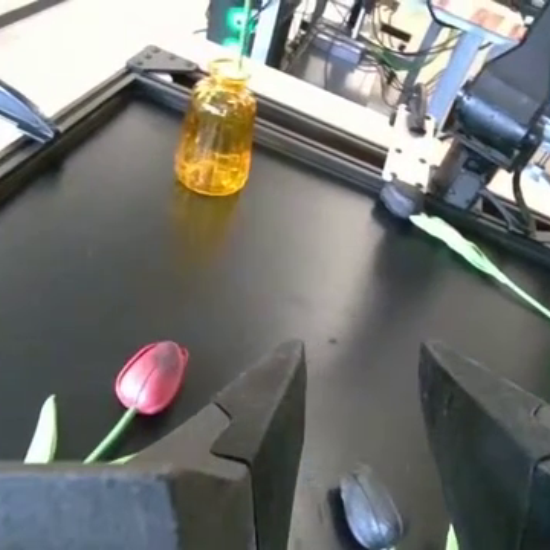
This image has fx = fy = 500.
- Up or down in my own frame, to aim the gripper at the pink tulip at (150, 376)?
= down
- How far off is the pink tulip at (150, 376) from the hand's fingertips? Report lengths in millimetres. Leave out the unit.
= 214
